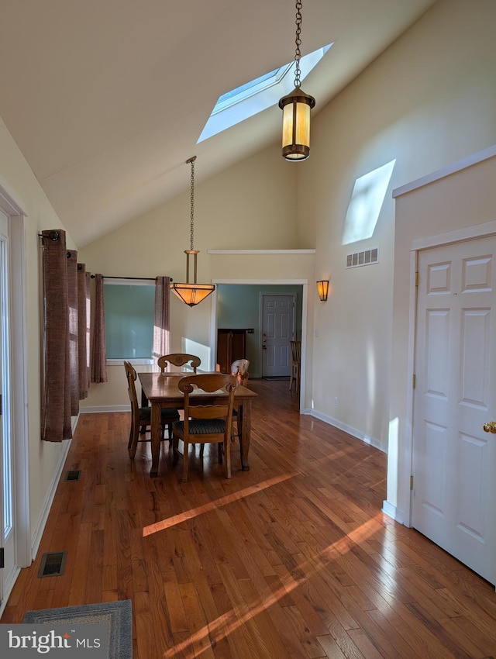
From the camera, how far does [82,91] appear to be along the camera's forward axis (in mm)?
2254

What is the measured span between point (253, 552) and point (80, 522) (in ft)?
4.21

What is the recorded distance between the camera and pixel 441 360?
3.06 m

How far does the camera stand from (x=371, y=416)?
218 inches

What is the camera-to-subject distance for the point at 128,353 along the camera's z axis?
7.20m

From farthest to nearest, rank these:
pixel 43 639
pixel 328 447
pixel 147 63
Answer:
pixel 328 447 → pixel 147 63 → pixel 43 639

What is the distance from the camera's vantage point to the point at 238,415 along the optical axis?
4.66 meters

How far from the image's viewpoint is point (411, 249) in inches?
130

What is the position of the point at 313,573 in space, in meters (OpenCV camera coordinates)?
(0.38, 1.41, 2.69)

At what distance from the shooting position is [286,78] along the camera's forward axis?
506 cm

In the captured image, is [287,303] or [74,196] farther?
[287,303]

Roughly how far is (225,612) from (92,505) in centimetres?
169

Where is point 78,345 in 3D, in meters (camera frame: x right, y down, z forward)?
(-1.80, 0.17, 4.95)

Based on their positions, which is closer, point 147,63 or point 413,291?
point 147,63

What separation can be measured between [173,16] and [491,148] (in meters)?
1.81

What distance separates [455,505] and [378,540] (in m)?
0.56

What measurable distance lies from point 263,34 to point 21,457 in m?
3.03

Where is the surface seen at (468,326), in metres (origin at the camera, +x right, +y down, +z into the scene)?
(1.34, -0.02, 2.83)

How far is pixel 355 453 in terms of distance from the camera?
514 centimetres

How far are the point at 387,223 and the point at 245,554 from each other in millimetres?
3844

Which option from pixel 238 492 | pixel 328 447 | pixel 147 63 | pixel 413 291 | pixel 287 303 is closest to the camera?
pixel 147 63

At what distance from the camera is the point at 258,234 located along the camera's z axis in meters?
7.75

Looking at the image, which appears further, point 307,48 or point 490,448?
point 307,48
